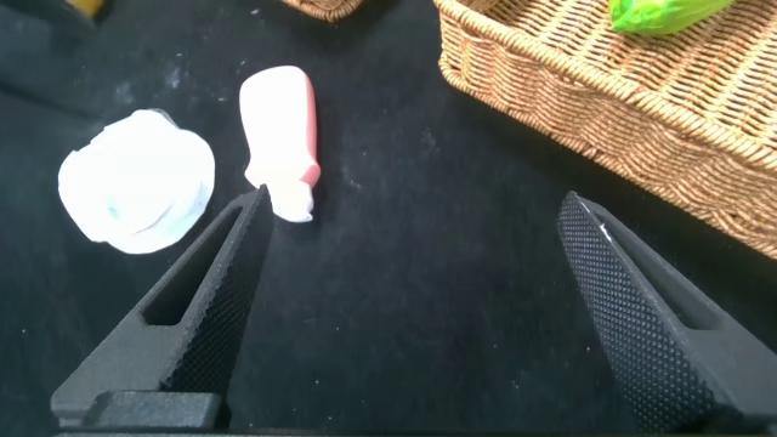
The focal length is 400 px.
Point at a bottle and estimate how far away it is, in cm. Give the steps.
Pixel: (276, 91)
Edge pixels: (249, 147), (316, 142)
Size in pixels = √((316 − 249)² + (147 − 142)²) = 67 px
Real size ≈ 4.8 cm
Depth = focal length × real size / size in pixels = 400 × 4.8 / 67 = 28.7 cm
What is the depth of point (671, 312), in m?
0.08
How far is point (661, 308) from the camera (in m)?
0.08
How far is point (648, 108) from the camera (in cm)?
18.3
